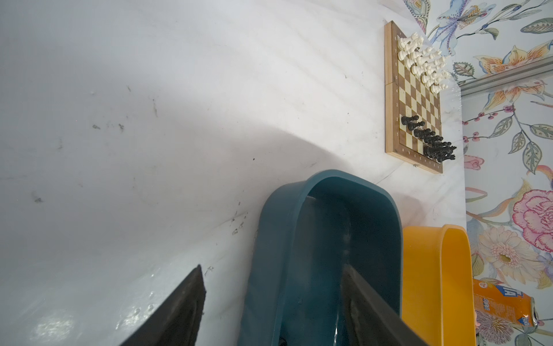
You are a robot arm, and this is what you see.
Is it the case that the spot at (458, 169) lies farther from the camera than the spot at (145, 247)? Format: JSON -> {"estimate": true}
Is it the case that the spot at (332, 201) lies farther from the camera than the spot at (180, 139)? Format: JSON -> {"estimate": true}
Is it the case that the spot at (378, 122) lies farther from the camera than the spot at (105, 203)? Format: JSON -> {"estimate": true}
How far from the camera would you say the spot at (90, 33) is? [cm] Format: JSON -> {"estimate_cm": 13.0}
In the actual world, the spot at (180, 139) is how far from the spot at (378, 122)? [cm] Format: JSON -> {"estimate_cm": 31.8}
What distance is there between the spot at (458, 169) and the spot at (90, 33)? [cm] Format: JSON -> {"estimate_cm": 82.8}
